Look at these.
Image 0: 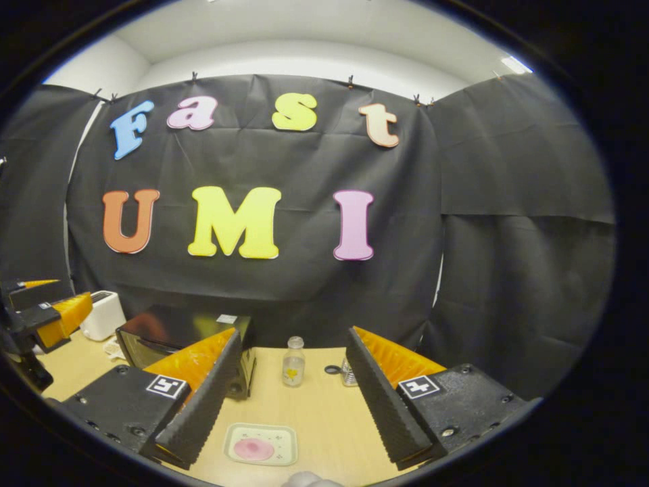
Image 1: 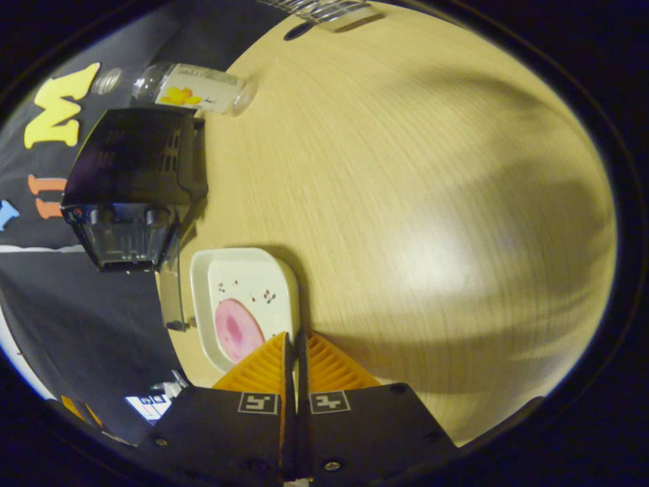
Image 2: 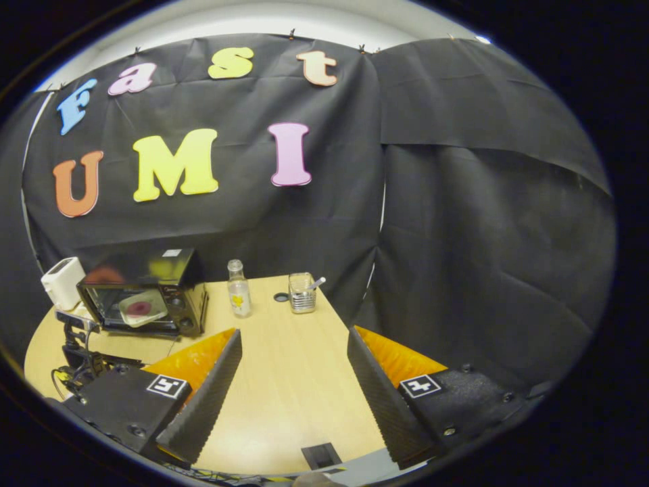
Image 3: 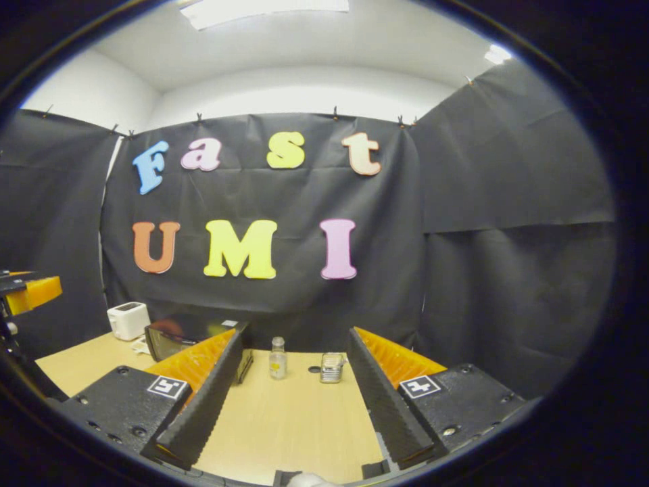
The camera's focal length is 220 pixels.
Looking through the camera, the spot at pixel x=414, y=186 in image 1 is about 10 cm away.
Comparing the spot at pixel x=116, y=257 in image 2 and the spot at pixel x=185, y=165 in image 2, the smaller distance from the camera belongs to the spot at pixel x=116, y=257 in image 2.
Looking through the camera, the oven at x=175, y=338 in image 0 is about 37 cm away.
